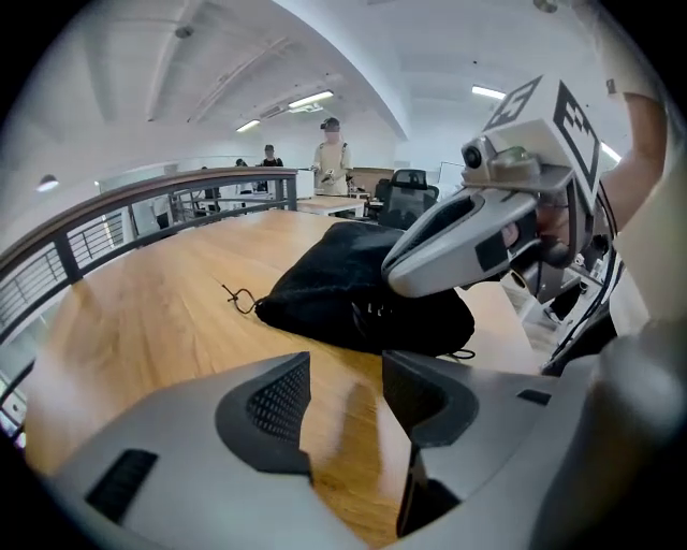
- depth at point (332, 199): 1.57 metres
- point (418, 133) depth (from camera): 2.82 metres
- 3D distance between point (312, 393) and point (389, 165): 4.62 metres
